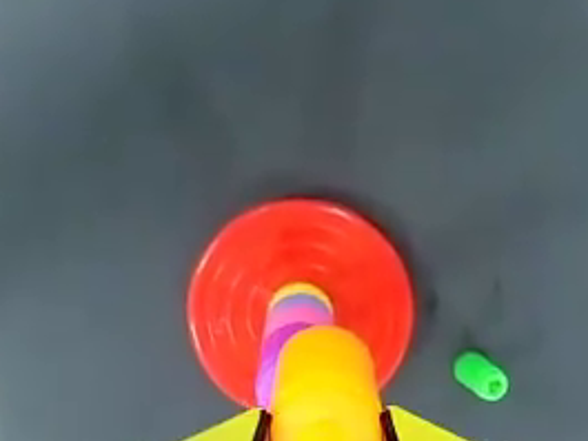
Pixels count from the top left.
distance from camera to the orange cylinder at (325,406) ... 0.104 m
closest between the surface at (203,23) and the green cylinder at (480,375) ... the green cylinder at (480,375)
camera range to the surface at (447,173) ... 0.360 m
